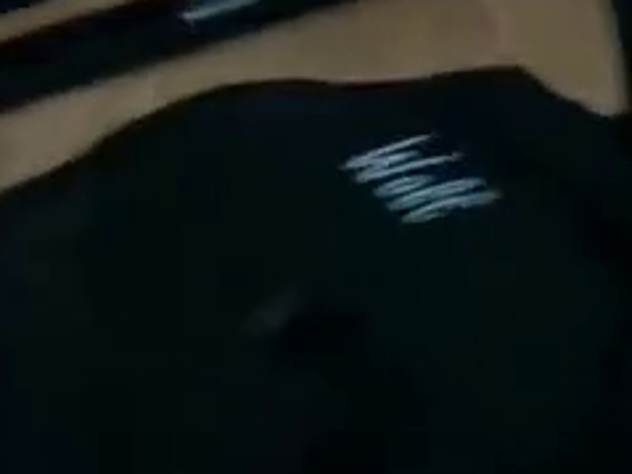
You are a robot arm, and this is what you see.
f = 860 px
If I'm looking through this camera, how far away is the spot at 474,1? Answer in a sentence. The distance from the camera to the spot at 474,1 is 54.3 cm.
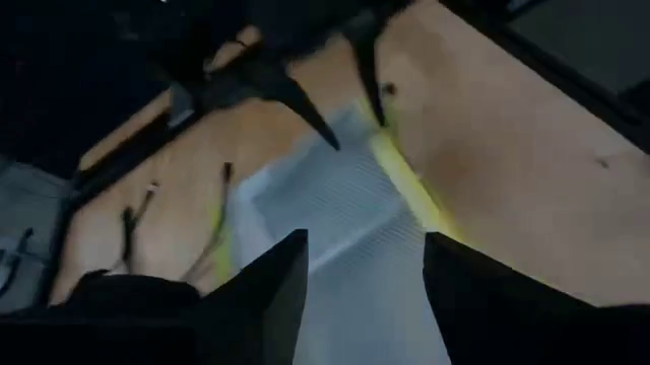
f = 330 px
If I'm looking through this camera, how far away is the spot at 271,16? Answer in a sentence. The distance from the camera to the spot at 271,16 is 22.8 cm.
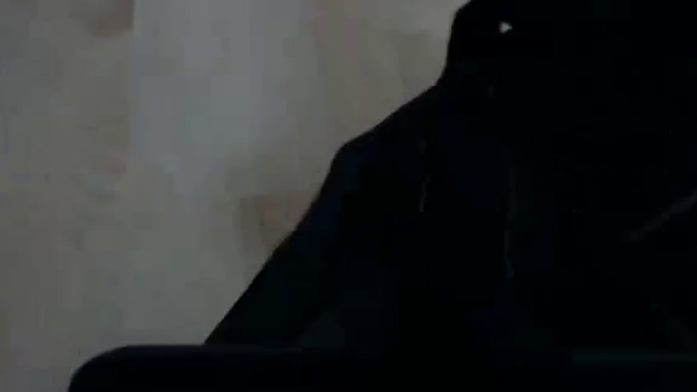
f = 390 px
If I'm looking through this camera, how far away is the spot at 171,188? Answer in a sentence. The distance from the camera to the spot at 171,188 is 16.6 cm.
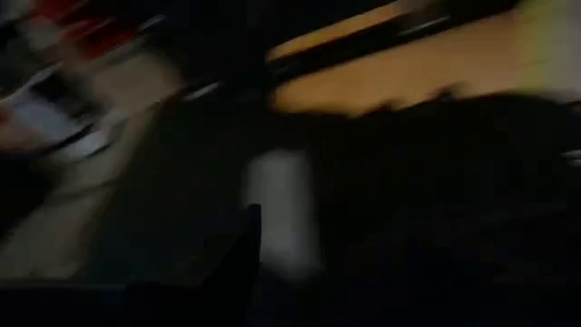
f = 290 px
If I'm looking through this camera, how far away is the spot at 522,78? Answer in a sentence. The distance from the camera to the spot at 522,78 is 41.7 cm.
